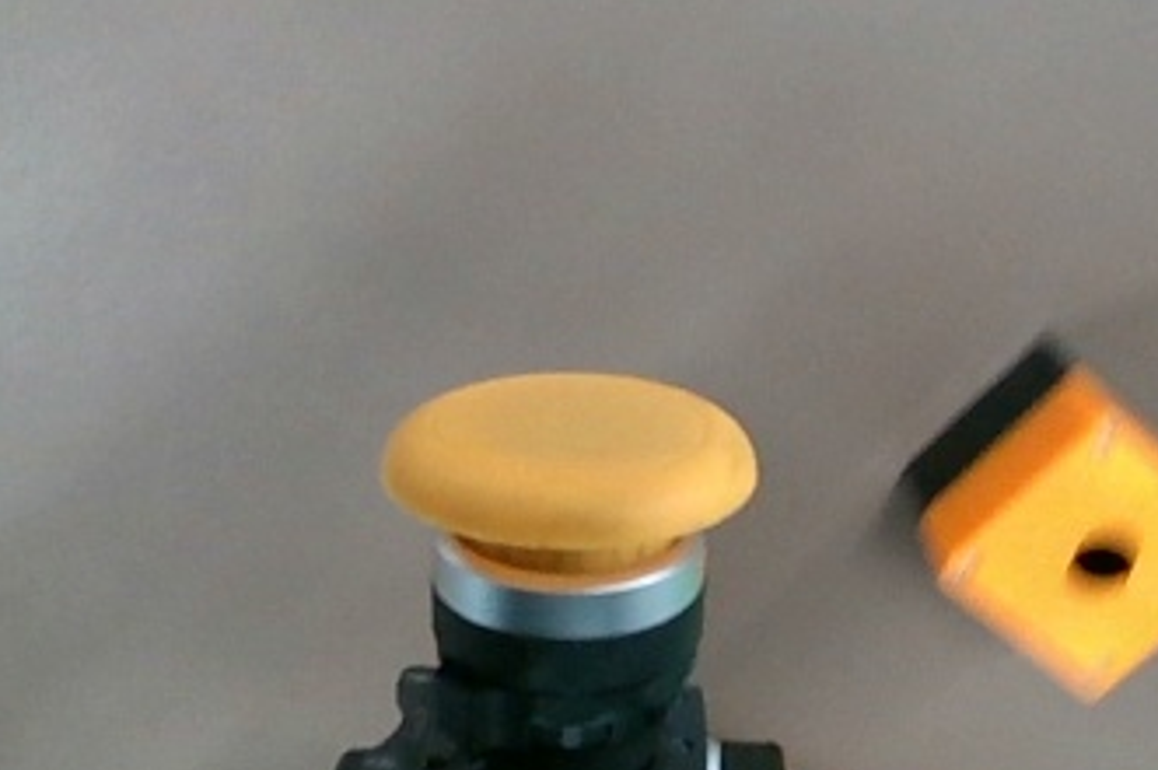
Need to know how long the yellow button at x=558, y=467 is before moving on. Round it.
Approximately 4 cm
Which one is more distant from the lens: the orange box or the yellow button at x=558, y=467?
The orange box
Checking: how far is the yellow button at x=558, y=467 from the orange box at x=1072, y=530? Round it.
Approximately 33 cm
